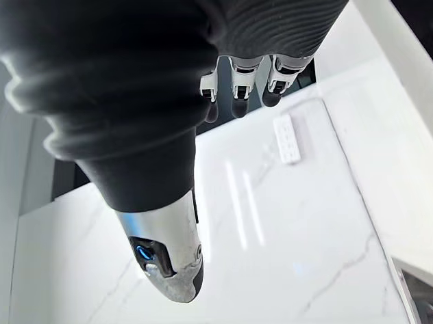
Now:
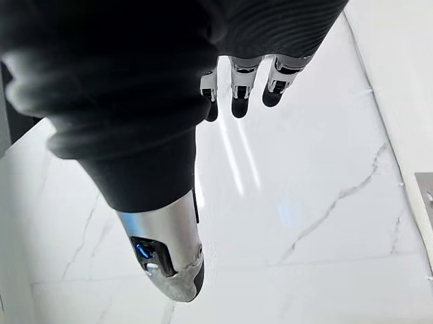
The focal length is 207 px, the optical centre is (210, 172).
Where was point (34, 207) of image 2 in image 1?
[71, 249]
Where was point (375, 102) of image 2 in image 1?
[364, 204]
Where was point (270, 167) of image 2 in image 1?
[292, 239]
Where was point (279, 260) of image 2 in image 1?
[299, 317]
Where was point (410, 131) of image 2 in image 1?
[387, 228]
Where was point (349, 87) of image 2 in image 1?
[346, 191]
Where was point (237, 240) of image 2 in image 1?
[263, 297]
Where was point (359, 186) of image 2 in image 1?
[357, 261]
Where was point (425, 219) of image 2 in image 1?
[402, 288]
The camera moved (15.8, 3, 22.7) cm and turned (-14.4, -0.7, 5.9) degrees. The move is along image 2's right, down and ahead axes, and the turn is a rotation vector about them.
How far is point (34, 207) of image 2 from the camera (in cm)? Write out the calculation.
In image 1: (71, 249)
Lens distortion: small
Corrected for the turn = (71, 249) rotated by (14.4, 0.7, -5.9) degrees = (89, 206)
Parallax in x = 89 - 34 = 55 px
Pixels from centre = 89 - 210 = -121 px
Depth = (focal length · move right - pixels from centre · move ahead) / parallax = (207 · 15.8 - (-121) · 22.7) / 55 = (3270.6 - (-2746.7)) / 55 = 6017.3 / 55 = 109.4 cm
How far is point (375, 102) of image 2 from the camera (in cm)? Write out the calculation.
In image 1: (364, 204)
Lens distortion: small
Corrected for the turn = (364, 204) rotated by (14.4, 0.7, -5.9) degrees = (368, 135)
Parallax in y = 135 - 102 = 33 px
Pixels from centre = 135 - 172 = -37 px
Depth = (focal length · move down - pixels from centre · move ahead) / parallax = (207 · 3 - (-37) · 22.7) / 33 = (621 - (-839.9)) / 33 = 1460.9 / 33 = 44.3 cm
